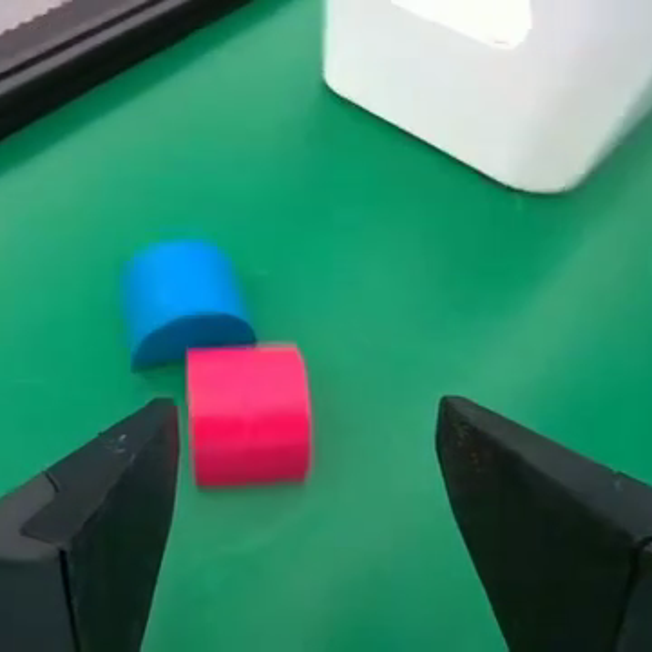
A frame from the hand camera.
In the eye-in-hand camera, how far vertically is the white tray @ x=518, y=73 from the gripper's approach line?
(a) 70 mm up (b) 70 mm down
(a)
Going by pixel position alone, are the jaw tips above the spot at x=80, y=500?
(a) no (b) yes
(b)
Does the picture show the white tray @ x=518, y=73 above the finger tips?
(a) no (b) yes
(b)
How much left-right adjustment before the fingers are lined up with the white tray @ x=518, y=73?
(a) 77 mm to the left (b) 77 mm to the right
(b)
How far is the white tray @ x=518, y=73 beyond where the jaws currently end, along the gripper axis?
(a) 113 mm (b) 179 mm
(a)
